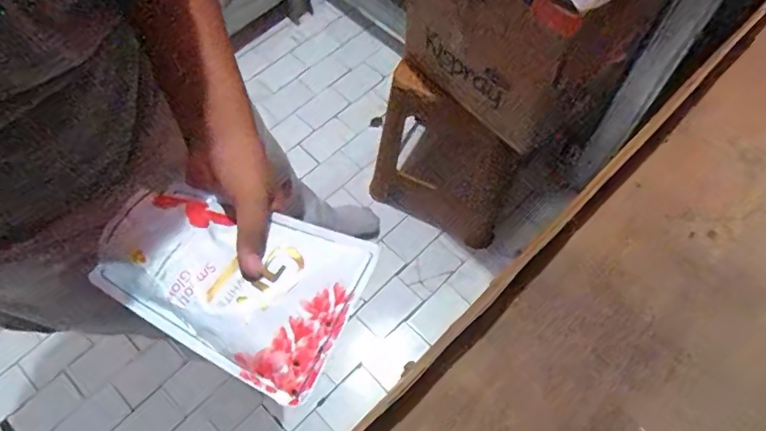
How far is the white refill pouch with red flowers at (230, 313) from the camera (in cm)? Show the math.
Edges: (112, 219), (338, 337)
Actual span: about 19.3 cm
Span in the image = sqrt((338 - 112)^2 + (337 - 219)^2) = 255 px
Focal length: about 530 px
Distance from the camera = focal length * actual span / span in the image = 530 * 19.3 / 255 = 40.1 cm
